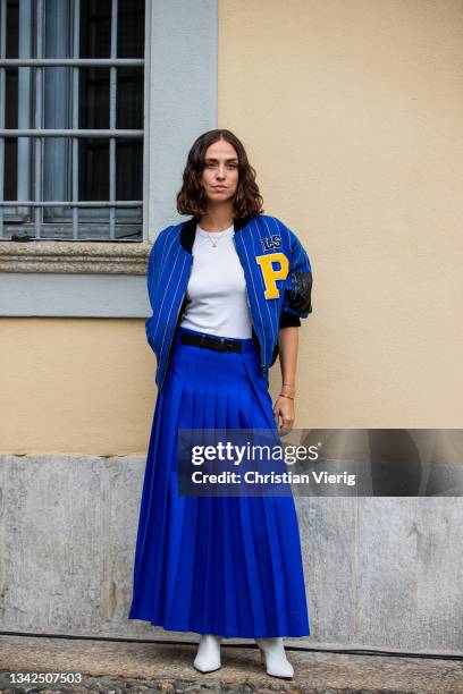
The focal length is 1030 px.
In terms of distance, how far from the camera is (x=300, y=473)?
459cm

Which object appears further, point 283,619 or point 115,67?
point 115,67

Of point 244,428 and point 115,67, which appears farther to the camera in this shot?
point 115,67

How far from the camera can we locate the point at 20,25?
489 centimetres

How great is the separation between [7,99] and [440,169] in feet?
6.79

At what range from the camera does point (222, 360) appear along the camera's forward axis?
405 cm

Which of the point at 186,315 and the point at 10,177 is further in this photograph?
the point at 10,177

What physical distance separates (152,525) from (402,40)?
7.83ft

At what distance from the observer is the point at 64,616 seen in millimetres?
4688

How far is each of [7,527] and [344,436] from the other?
158 centimetres

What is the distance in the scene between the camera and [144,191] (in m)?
4.71

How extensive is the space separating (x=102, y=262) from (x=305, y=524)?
1483 millimetres

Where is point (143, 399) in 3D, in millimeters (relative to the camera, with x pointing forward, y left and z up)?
(4703, 401, -241)

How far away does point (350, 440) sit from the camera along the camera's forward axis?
15.2 ft

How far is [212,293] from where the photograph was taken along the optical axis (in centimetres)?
404

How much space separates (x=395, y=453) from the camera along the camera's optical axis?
4602 mm

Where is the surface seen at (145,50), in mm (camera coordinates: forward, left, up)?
(4691, 390, 1351)

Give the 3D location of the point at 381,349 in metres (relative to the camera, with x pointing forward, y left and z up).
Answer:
(4.62, -0.67, -0.01)

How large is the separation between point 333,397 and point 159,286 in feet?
3.40

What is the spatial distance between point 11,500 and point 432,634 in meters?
1.97

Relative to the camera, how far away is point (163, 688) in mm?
4016
